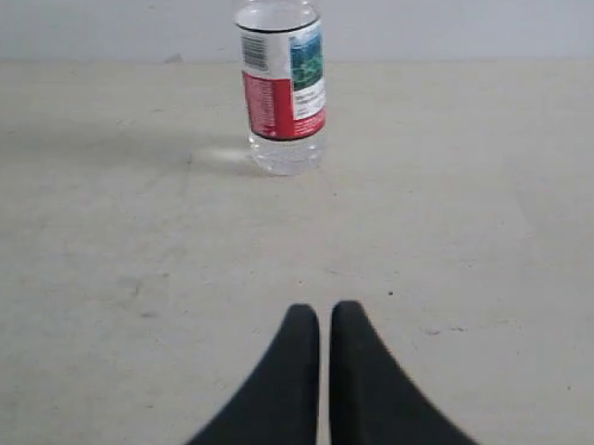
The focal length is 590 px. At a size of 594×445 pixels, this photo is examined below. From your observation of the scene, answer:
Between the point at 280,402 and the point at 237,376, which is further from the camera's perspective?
the point at 237,376

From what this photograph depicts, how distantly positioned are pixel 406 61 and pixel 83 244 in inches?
16.54

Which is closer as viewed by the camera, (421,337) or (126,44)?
(421,337)

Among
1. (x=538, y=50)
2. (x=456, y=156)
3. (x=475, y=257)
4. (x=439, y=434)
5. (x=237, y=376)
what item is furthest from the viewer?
(x=538, y=50)

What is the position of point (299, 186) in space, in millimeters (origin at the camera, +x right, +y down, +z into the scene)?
(2, -30, 489)

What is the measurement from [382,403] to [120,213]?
41.7 centimetres

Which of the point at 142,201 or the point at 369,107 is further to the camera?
the point at 369,107

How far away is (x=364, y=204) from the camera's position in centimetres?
46.4

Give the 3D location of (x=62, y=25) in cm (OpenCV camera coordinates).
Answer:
(-27.0, -22.8, 68.5)

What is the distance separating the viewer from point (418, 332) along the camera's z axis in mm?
357

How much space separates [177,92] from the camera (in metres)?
0.641

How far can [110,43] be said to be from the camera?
0.694 m

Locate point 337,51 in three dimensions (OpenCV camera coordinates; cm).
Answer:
(4.7, -19.9, 67.2)

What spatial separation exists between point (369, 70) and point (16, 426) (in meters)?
0.501

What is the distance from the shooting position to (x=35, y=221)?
1.520ft

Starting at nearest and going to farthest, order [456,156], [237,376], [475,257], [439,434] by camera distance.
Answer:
[439,434] → [237,376] → [475,257] → [456,156]

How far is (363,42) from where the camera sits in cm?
66.1

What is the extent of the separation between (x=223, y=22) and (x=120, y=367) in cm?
44.4

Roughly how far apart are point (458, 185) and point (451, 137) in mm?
79

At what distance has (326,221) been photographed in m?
0.448

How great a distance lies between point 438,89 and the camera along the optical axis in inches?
24.47

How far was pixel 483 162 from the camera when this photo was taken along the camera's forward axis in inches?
19.83

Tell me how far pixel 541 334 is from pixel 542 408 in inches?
2.05
